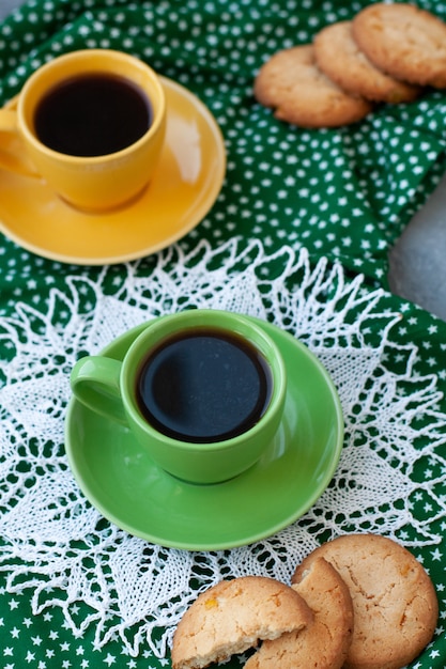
Q1. how long is the thing, the round cookie at column 305, row 92
A1. 6.1 centimetres

Q2. Before I do anything, I need to know how wide the green saucer at column 228, row 499 is.
A2. 11.6 centimetres

Q3. Does the green cup handle at column 100, row 386 have a width larger than 4 centimetres? Answer yes or no.
A3. No

Q4. Quick one: is the green ceramic cup at column 180, row 450 under 10 centimetres wide? Answer yes or no.
A4. Yes

Q5. how far away is the green ceramic cup at column 180, row 450 from the camera in this shot
A5. 52.4 centimetres

